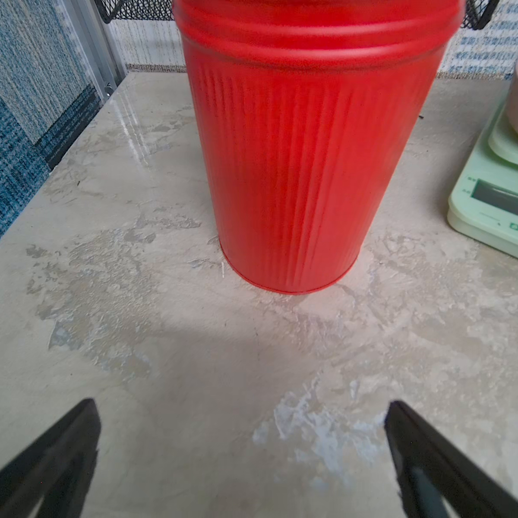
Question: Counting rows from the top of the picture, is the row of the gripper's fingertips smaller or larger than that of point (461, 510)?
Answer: Smaller.

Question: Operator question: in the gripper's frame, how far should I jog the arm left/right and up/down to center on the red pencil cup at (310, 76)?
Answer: 0.020 m right, 0.093 m up.

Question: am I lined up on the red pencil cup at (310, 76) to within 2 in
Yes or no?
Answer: No.

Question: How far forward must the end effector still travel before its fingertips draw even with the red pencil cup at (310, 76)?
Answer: Around 0.041 m.

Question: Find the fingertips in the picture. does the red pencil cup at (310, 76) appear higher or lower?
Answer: Higher.

